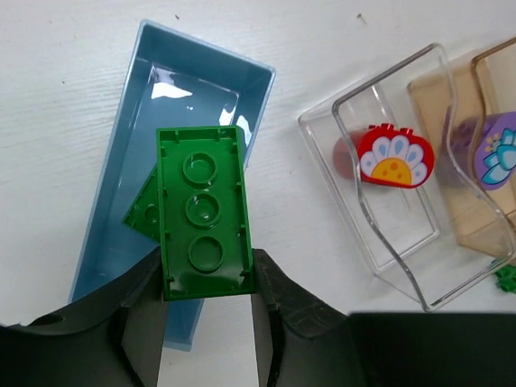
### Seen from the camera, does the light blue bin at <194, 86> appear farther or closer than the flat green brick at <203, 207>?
farther

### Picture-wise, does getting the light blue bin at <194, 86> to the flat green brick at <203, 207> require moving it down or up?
down

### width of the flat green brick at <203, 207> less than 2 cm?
No

